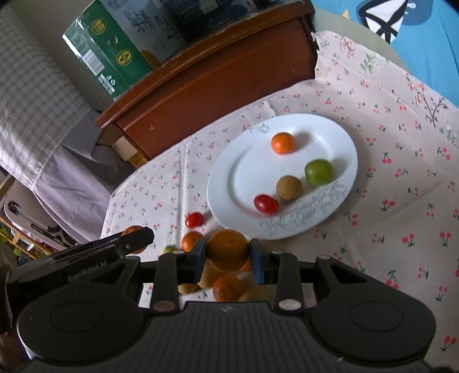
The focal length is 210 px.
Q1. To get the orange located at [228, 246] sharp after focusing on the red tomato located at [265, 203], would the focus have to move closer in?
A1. yes

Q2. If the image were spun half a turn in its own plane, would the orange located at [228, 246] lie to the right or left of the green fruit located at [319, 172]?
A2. right

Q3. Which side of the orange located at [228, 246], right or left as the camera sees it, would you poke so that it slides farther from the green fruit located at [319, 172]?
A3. right

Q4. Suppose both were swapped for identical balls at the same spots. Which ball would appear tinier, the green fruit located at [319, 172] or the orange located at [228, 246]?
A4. the green fruit

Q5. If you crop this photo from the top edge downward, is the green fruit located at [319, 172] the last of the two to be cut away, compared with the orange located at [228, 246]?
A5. no

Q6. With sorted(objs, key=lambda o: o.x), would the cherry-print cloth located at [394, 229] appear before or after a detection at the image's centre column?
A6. after

